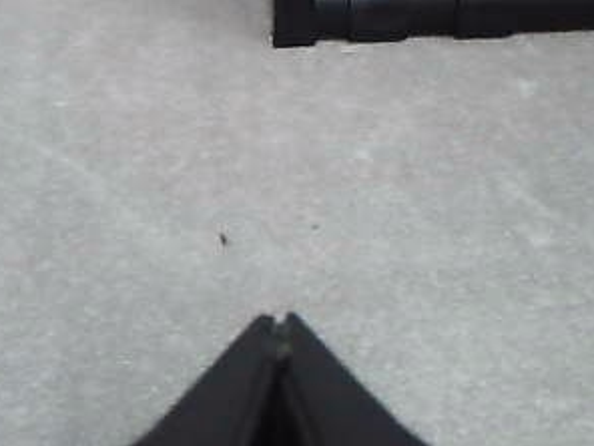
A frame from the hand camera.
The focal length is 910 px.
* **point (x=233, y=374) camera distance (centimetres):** 11
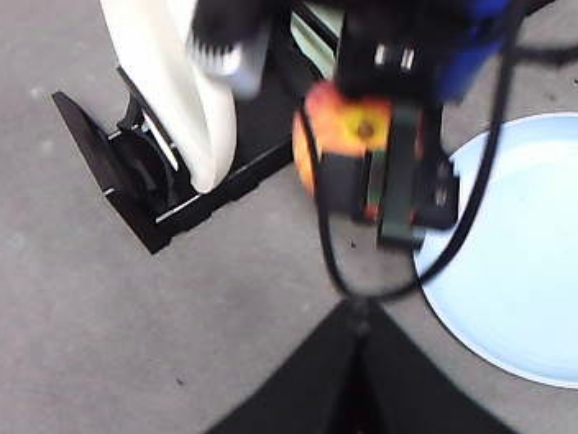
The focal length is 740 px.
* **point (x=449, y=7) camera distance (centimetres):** 24
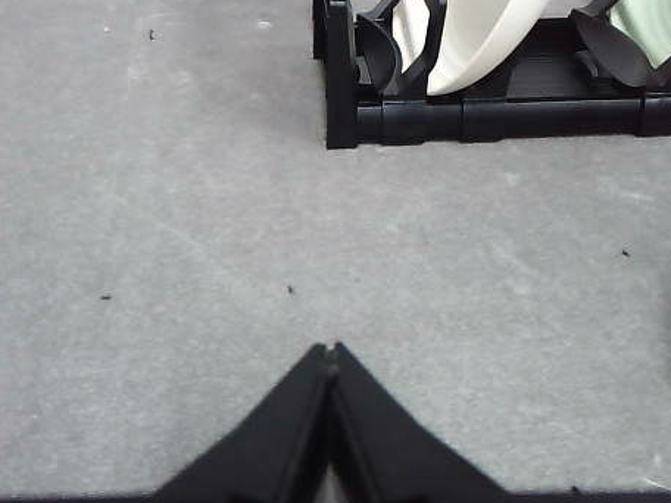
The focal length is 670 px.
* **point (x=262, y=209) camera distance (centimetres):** 31
